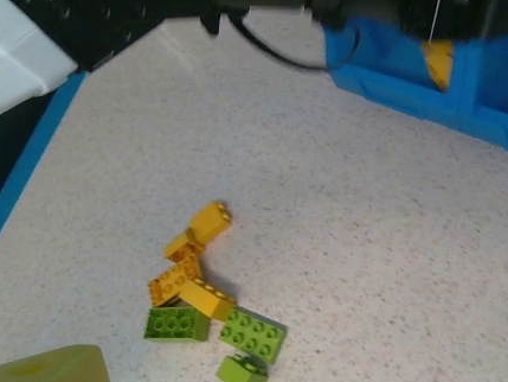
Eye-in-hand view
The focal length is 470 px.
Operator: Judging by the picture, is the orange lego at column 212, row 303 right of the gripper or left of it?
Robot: left
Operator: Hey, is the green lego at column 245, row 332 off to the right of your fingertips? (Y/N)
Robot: N
